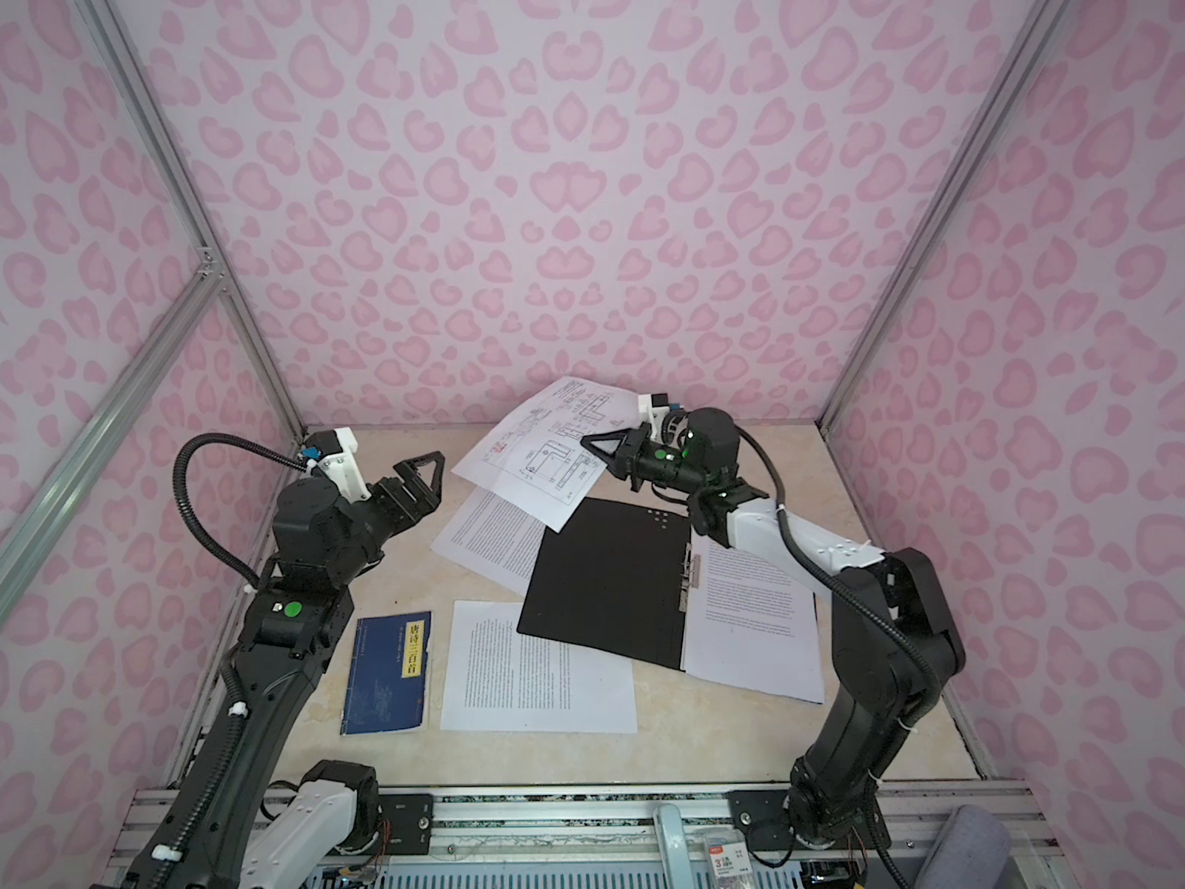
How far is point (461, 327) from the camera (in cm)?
107.9
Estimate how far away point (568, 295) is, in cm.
103.5
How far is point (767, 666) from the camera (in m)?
0.883
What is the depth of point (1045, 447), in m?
0.749
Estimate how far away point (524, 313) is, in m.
1.057
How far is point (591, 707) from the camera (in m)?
0.851
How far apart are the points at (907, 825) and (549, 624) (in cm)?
56.0
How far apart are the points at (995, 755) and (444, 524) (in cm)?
95.2
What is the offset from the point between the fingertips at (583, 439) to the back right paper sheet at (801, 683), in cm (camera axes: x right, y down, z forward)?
34.4, 38.1, 2.2
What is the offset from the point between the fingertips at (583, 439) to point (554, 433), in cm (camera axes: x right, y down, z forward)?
-4.3, -1.2, 2.8
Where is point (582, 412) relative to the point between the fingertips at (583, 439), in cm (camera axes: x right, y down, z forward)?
0.4, -4.8, 5.8
